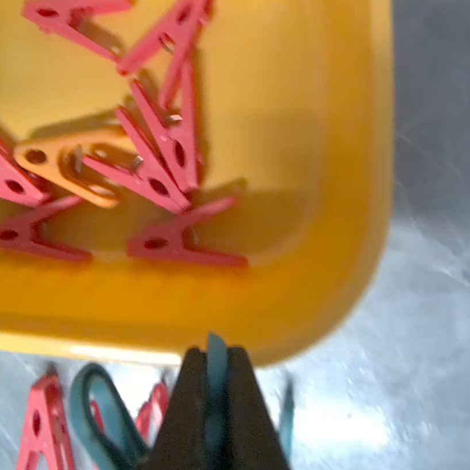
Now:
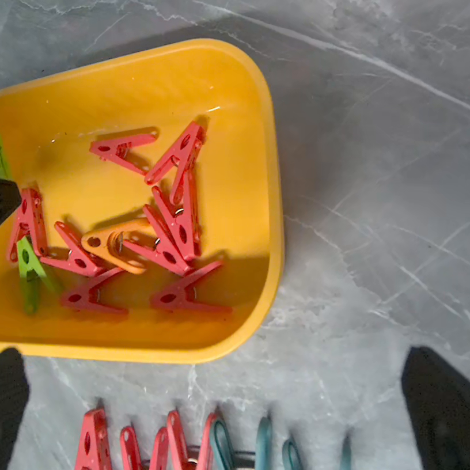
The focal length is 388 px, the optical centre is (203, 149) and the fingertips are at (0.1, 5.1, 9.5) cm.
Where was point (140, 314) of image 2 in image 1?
[111, 262]
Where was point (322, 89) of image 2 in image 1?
out of view
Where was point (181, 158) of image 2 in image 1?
[178, 38]
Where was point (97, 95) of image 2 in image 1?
out of view
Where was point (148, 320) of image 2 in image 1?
[124, 271]
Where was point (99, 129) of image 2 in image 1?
out of view
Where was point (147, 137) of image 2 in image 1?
[118, 2]
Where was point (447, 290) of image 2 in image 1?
out of view
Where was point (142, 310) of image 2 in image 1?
[113, 256]
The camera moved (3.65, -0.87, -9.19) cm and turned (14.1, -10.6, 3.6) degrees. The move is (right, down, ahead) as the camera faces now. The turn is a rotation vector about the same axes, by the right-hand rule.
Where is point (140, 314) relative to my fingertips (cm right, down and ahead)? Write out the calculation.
Match in image 1: (111, 262)
Lens distortion: small, but non-square pixels can throw off triangulation
Depth ≈ 26.3 cm
Right of the camera ≈ -4.2 cm
Down from the camera ≈ 10.5 cm
Offset = (right, down, depth) − fingertips = (-4.2, 10.5, 26.3) − (0.1, 5.1, 9.5) = (-4.3, 5.4, 16.8) cm
Would the fingertips close on that exact spot? no
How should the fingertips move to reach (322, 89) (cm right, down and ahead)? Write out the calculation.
Match in image 1: out of view, so can't triangulate
Depth ≈ 26.3 cm
Right of the camera ≈ 8.0 cm
Down from the camera ≈ -3.7 cm
Offset = (right, down, depth) − fingertips = (8.0, -3.7, 26.3) − (0.1, 5.1, 9.5) = (7.9, -8.8, 16.8) cm
Would the fingertips close on that exact spot? no
